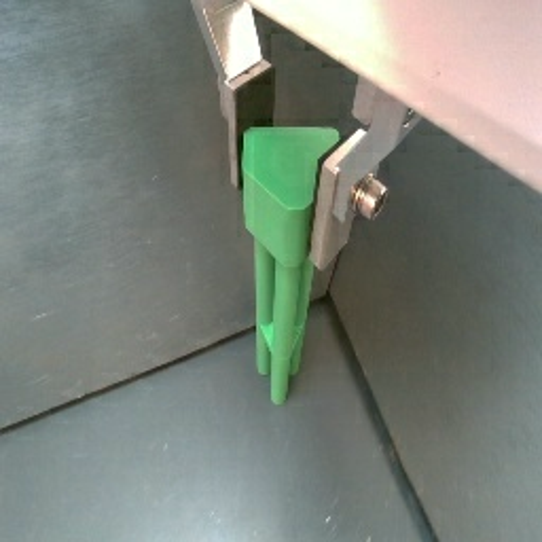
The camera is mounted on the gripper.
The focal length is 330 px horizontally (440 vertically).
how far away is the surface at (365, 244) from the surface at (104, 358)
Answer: 0.204 m
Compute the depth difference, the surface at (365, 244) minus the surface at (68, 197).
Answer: 0.037 m
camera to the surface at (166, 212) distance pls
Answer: 0.235 m
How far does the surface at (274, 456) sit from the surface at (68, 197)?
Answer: 0.189 m
